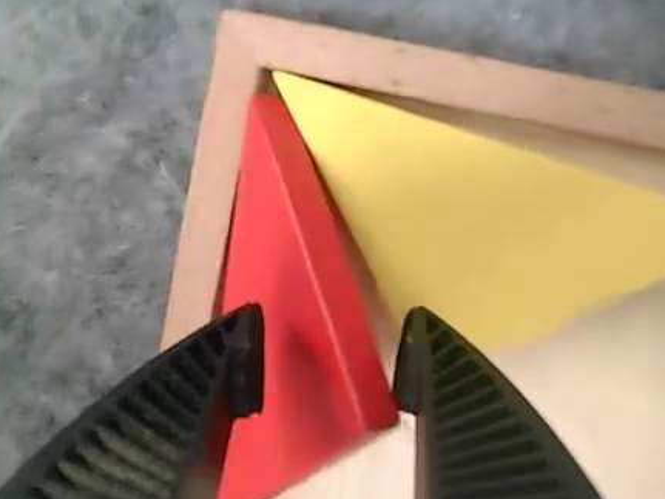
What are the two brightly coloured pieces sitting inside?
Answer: A wooden tray with a raised border
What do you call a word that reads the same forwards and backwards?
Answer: A palindrome
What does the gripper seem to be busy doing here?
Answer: It seems to be placing or removing a flat shaped piece in a wooden puzzle tray.
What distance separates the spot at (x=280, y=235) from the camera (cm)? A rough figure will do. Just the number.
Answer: 13
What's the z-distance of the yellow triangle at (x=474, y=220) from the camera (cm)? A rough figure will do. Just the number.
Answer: 14
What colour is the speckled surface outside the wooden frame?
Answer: The surface outside the frame is a mottled grey.
